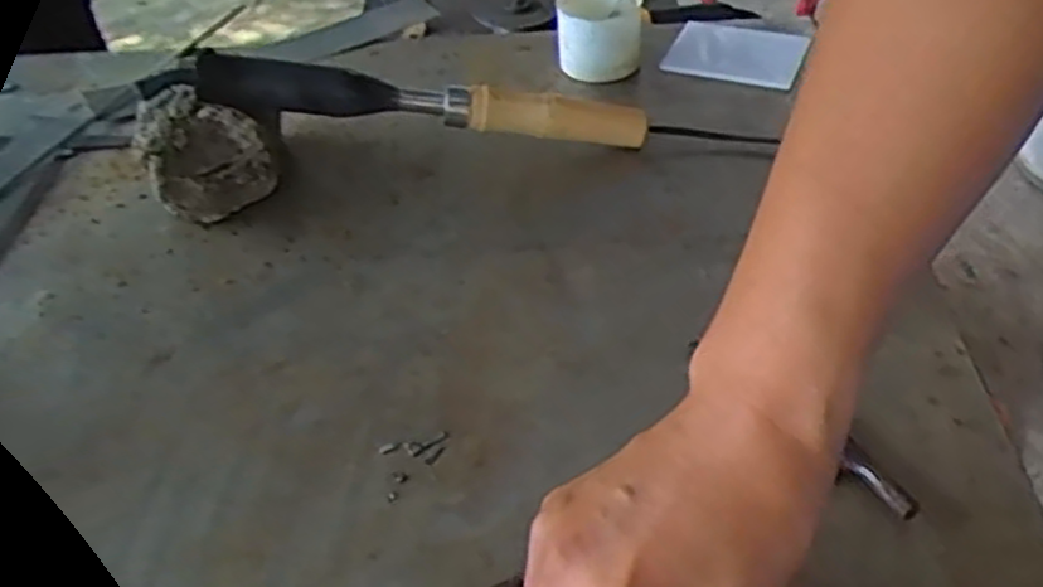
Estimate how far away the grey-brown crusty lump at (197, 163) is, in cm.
61.7
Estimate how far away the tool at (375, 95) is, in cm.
61.8
